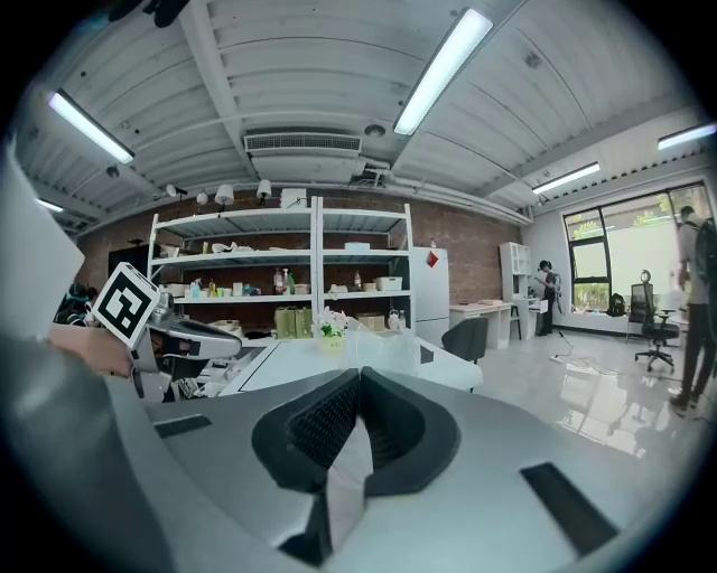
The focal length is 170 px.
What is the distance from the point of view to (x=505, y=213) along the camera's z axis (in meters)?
2.696

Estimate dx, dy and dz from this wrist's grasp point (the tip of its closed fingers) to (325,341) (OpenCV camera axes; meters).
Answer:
(-0.141, 0.192, 0.617)

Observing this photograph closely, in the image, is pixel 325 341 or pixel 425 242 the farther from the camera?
pixel 425 242

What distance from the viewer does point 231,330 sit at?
4.817 ft

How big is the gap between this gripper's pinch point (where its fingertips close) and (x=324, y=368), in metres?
0.541

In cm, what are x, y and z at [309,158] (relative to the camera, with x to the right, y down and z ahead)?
(-55.6, -145.4, 161.1)

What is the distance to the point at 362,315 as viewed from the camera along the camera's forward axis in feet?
6.348

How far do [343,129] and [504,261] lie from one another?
3690mm

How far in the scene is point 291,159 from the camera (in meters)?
1.585

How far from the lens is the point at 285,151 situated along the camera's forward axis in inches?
59.92

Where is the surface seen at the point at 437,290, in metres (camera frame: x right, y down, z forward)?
(0.921, 0.044, 1.886)

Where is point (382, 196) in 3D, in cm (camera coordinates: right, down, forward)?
(36.4, -139.7, 242.6)

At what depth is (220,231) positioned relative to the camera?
174.5cm

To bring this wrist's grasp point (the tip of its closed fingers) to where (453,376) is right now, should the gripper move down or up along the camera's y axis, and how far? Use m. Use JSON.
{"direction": "down", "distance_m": 0.231}

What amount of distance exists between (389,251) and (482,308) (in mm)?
1714

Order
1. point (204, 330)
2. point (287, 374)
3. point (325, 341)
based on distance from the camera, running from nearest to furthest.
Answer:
point (204, 330), point (287, 374), point (325, 341)

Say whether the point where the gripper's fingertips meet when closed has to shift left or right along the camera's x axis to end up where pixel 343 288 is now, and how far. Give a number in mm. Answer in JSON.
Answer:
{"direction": "left", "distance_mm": 151}

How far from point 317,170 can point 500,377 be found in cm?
339.1

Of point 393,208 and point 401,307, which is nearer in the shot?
point 401,307

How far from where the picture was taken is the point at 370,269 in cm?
231.8

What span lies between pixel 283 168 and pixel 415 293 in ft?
7.024

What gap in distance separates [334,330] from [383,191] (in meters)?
2.338

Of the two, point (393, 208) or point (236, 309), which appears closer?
point (236, 309)

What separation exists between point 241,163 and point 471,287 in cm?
417.4

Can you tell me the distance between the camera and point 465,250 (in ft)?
9.011

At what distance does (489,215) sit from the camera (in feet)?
9.464

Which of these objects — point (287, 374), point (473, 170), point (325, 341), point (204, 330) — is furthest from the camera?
point (473, 170)
